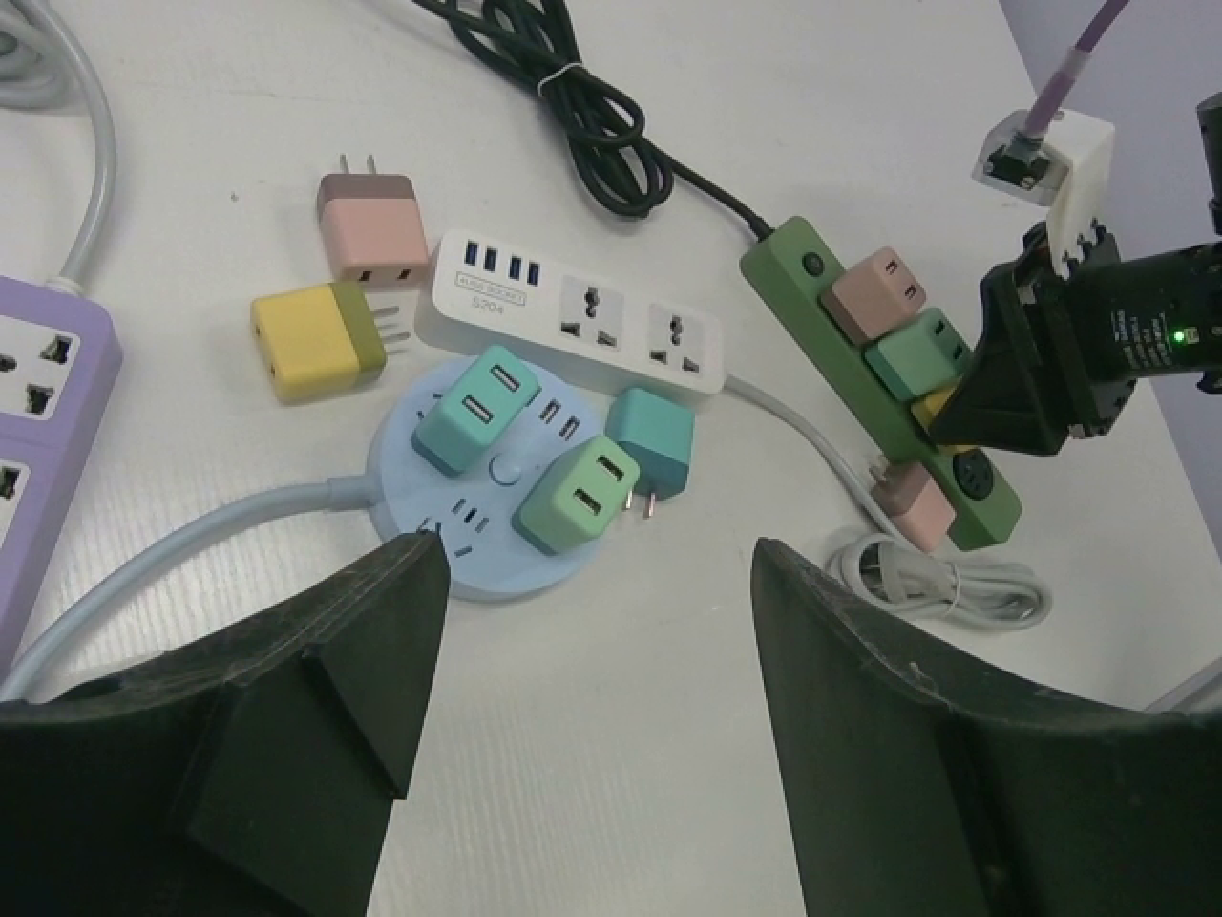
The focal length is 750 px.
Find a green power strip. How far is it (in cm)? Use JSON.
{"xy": [791, 268], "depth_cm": 44.8}
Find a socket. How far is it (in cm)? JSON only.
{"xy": [604, 335], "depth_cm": 36.9}
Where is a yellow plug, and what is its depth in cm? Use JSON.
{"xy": [319, 342], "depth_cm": 30.5}
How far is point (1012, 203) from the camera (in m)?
0.641
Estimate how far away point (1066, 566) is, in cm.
54.2
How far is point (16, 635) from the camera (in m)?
0.245
